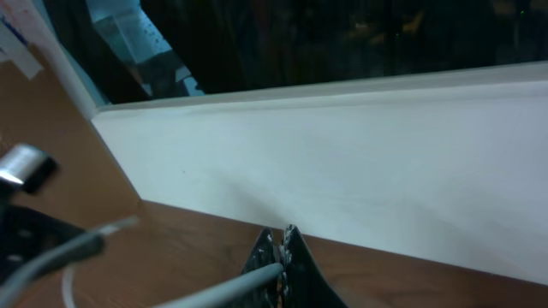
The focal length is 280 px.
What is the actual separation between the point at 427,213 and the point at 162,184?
0.779 m

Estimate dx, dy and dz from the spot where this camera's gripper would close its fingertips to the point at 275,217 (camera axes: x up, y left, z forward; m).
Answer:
(-0.138, -0.010, 0.643)

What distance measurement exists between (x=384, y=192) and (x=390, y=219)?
71 millimetres

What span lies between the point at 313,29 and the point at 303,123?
178 mm

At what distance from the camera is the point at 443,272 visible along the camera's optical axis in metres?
0.541

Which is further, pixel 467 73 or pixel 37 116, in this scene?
pixel 37 116

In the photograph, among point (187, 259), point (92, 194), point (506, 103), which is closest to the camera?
point (506, 103)

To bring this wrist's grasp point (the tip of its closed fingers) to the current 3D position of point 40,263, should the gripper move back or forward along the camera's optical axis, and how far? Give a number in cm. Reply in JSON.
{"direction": "forward", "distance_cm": 15.2}

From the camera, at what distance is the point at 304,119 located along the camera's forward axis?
1.711ft

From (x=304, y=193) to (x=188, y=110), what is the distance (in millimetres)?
333

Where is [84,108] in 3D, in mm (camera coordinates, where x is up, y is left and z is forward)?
(142, 596, 878)

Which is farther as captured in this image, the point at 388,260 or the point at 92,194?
the point at 92,194

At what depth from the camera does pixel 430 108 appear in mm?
409

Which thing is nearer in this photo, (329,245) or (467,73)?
(467,73)

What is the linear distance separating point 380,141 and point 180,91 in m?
0.562

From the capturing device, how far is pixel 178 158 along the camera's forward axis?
0.797 metres

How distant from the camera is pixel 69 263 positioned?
0.261 metres

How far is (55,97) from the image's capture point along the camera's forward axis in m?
0.827

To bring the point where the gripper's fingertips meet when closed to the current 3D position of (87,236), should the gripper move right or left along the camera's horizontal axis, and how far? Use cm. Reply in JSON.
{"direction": "left", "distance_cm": 18.3}

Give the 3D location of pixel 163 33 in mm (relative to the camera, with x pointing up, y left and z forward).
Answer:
(301, 274, 698)

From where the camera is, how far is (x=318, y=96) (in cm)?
48.2

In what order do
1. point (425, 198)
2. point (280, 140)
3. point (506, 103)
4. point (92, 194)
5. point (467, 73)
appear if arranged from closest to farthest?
point (506, 103) → point (467, 73) → point (425, 198) → point (280, 140) → point (92, 194)

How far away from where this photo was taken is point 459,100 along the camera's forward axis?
386mm

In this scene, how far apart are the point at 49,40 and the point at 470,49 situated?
98.3 cm

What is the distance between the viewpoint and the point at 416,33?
44.6 centimetres

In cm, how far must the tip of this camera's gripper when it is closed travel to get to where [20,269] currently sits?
27.2

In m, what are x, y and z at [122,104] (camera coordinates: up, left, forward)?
(0.147, 0.457, 0.846)
